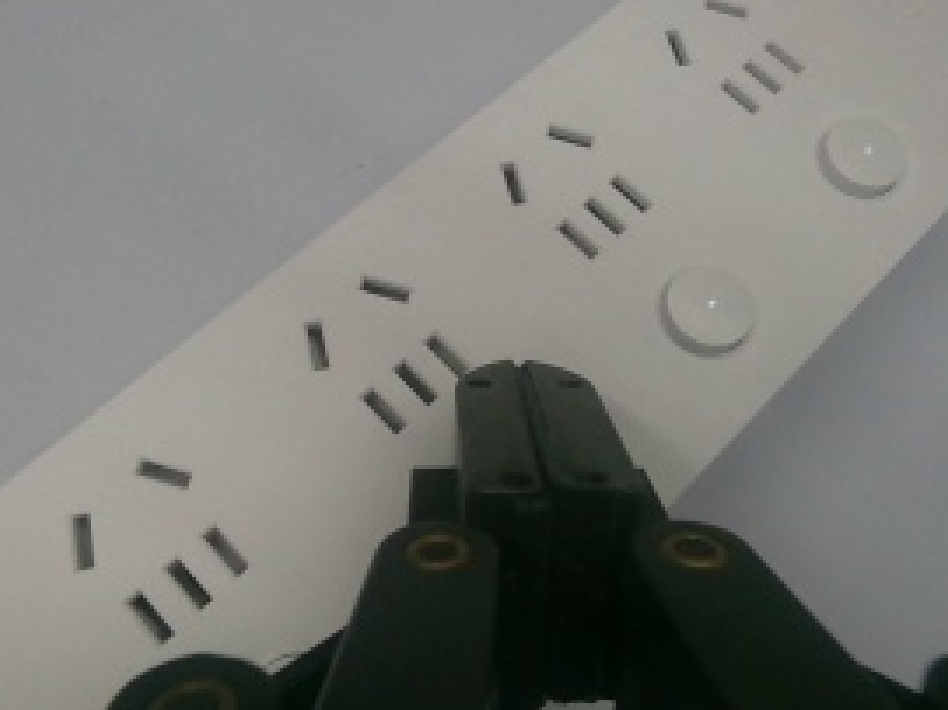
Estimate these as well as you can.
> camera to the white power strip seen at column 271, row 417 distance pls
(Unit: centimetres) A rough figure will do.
About 11 centimetres.
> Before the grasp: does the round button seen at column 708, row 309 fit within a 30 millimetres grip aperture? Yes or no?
Yes.
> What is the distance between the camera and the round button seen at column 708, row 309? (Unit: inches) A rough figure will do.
About 5 inches.
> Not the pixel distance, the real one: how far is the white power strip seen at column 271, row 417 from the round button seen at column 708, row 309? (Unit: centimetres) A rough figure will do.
About 7 centimetres.
